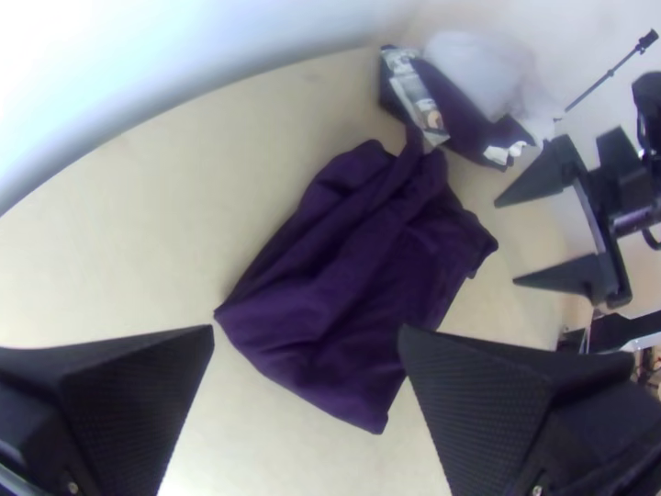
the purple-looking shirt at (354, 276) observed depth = 0.266 m
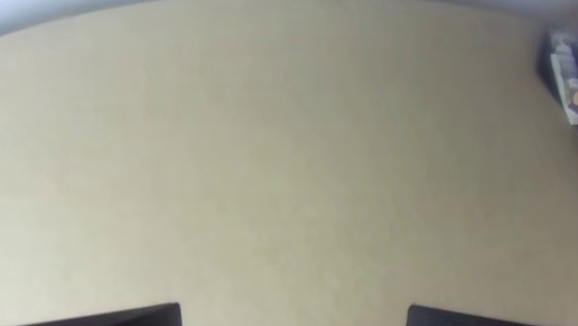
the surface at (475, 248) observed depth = 0.379 m
